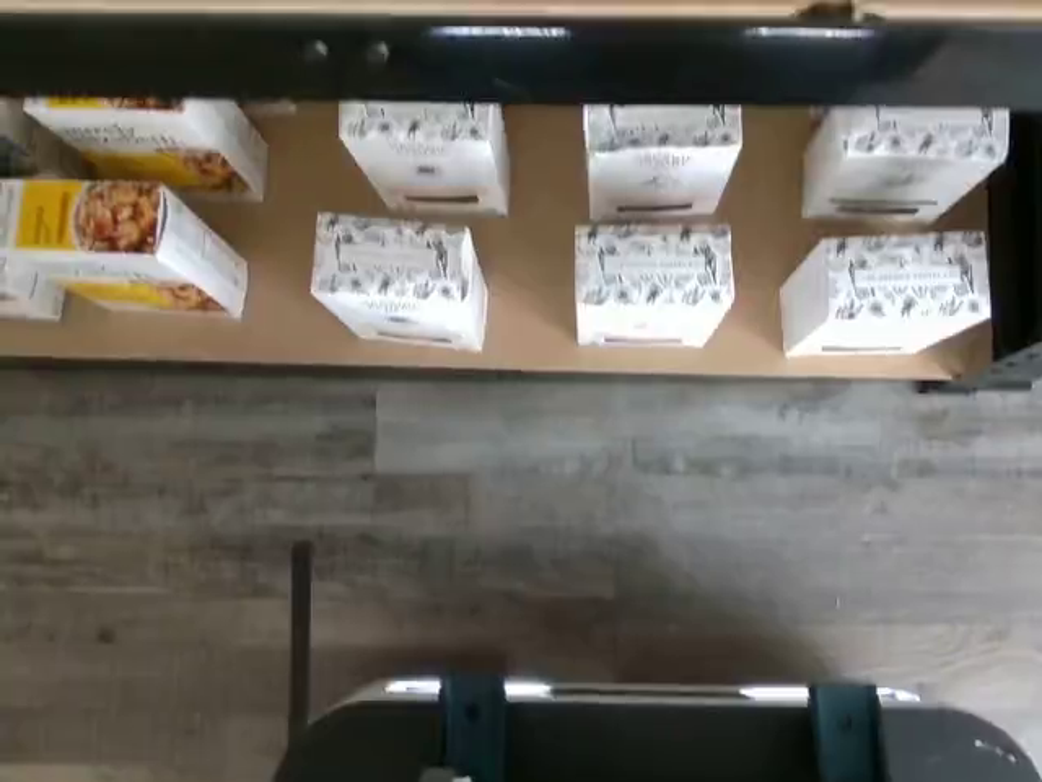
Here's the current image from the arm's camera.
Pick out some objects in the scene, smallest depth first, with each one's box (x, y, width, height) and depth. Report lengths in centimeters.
1. white yellow food box: [780, 231, 210, 124], 75.1 cm
2. white yellow food box: [575, 225, 159, 122], 76.1 cm
3. white yellow food box: [0, 179, 247, 139], 76.6 cm
4. white yellow food box: [311, 213, 176, 137], 77.0 cm
5. white yellow food box: [803, 106, 206, 116], 79.5 cm
6. white yellow food box: [583, 104, 159, 116], 81.0 cm
7. white yellow food box: [340, 103, 170, 112], 83.0 cm
8. white yellow food box: [24, 98, 243, 102], 85.0 cm
9. white yellow food box: [0, 256, 65, 65], 89.7 cm

